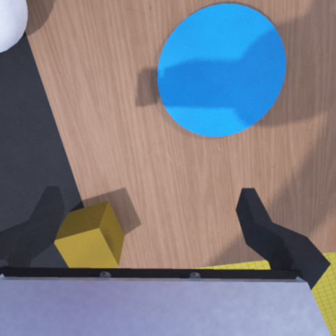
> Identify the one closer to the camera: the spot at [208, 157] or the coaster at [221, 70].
the coaster at [221, 70]
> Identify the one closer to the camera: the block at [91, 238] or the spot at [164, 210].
the block at [91, 238]
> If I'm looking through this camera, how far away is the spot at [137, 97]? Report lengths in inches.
8.8 inches
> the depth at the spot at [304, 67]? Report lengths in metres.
0.217 metres
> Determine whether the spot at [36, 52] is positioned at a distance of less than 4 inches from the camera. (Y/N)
N
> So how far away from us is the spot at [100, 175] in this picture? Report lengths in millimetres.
251 millimetres
